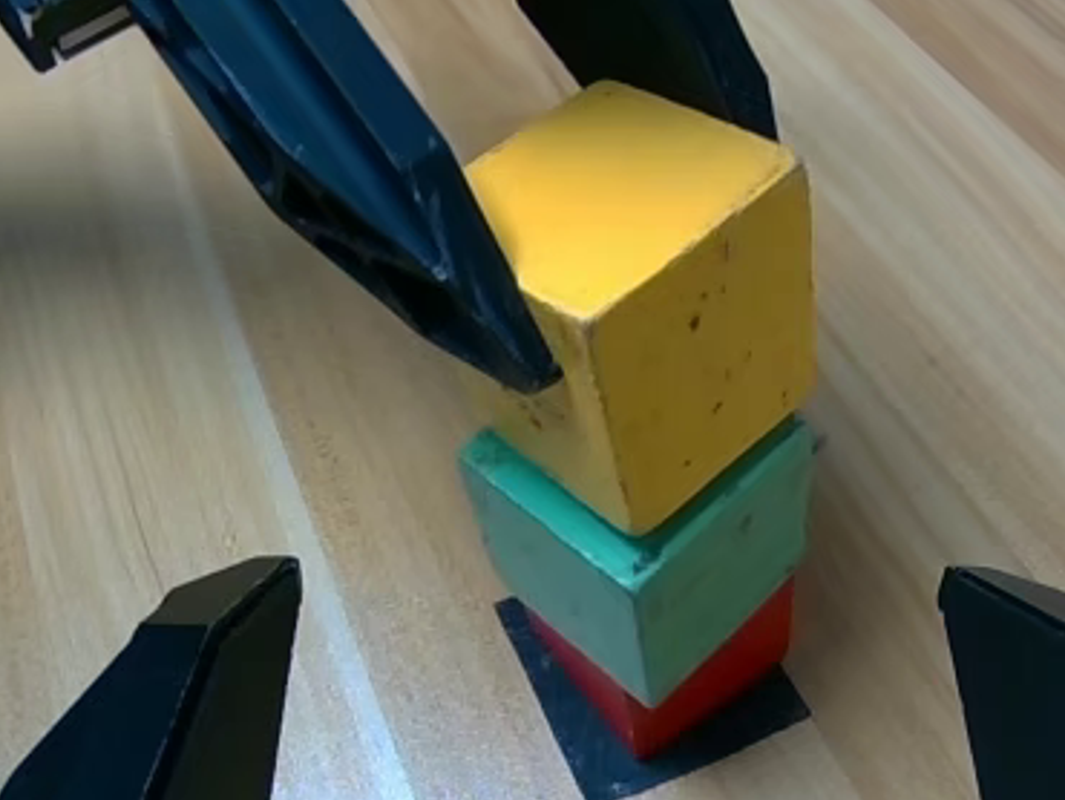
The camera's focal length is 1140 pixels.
[request] Tell me how far into the scene the green block at pixel x=646, y=602 sits, measured from the camera. Answer in mm.
[reply] 171 millimetres
[request] How far is the yellow block at pixel x=651, y=223 from where the picture was taken in mm?
[reply] 146 millimetres
[request] Please tell me how long the yellow block at pixel x=651, y=223 is. Answer in mm.
[reply] 63 millimetres
